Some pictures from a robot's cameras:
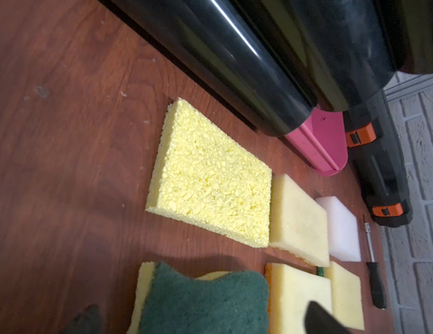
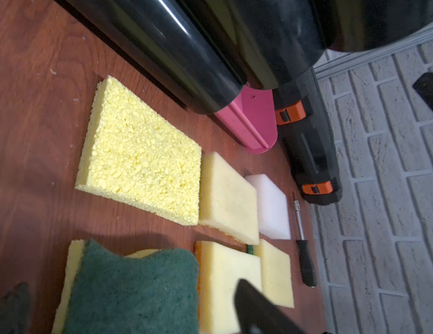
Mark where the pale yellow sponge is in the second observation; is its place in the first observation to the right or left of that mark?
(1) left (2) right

2

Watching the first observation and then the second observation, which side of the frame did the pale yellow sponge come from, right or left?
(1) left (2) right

2

